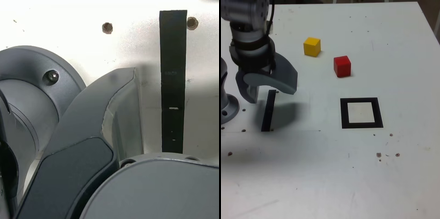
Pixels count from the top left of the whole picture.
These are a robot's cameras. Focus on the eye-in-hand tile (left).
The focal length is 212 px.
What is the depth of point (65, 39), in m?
0.172
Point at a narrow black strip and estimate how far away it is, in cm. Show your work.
Pixel: (173, 77)
Edge pixels: (161, 81), (185, 81)
Size in pixels = 185 - 161 = 24 px
Real size ≈ 2.0 cm
Distance = focal length * real size / size in pixels = 212 * 2.0 / 24 = 17.7 cm
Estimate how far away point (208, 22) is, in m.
0.153
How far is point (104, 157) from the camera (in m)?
0.068
